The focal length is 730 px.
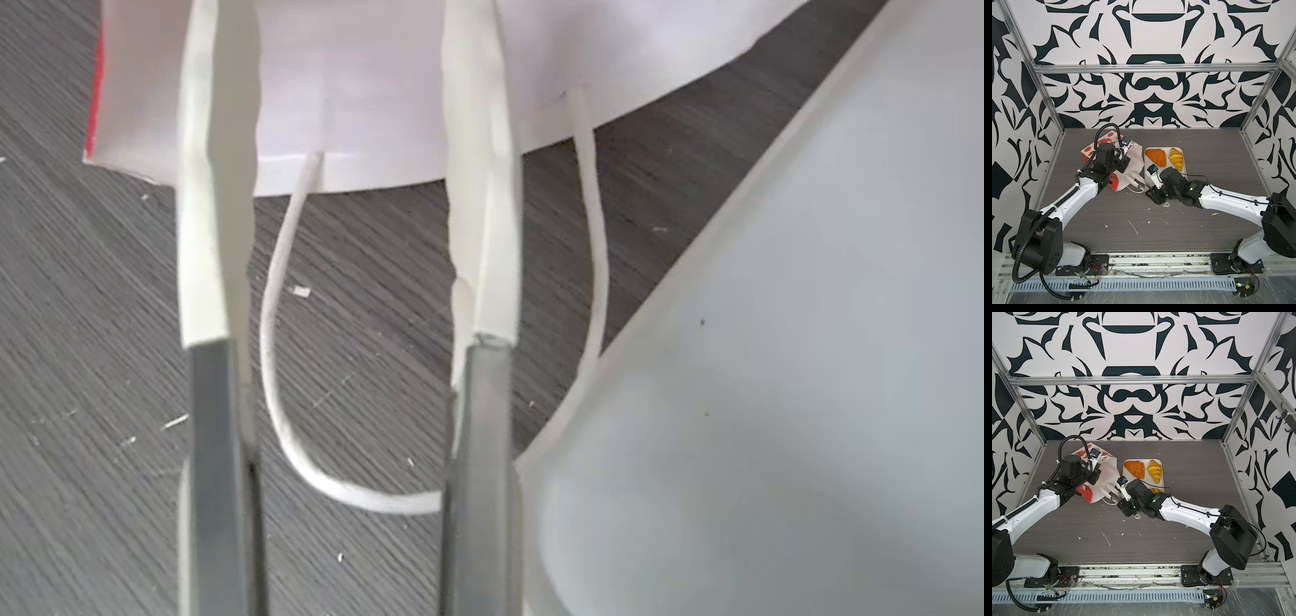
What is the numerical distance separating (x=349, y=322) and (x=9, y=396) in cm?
12.5

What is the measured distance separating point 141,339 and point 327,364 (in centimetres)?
6.8

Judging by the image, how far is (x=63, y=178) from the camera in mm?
255

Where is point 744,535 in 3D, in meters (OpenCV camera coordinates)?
(0.064, 0.057, 0.204)

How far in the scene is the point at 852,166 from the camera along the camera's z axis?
0.234 m

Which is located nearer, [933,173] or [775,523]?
[775,523]

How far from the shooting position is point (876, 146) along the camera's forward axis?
235 mm

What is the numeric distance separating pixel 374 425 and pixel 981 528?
0.158 metres

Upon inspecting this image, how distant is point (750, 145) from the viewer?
240 millimetres

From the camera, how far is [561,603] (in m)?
0.199

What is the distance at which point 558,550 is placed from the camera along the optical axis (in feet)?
0.670

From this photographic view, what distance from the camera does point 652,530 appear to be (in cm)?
20.5

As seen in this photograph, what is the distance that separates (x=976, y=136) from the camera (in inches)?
9.25

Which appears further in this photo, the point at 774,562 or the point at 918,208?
the point at 918,208

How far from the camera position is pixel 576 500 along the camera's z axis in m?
0.208

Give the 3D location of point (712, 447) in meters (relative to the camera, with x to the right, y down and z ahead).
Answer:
(0.057, 0.037, 0.211)

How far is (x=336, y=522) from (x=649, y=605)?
90mm

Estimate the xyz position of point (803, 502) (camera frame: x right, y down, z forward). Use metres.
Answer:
(0.078, 0.048, 0.206)

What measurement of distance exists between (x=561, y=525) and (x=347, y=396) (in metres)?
0.073
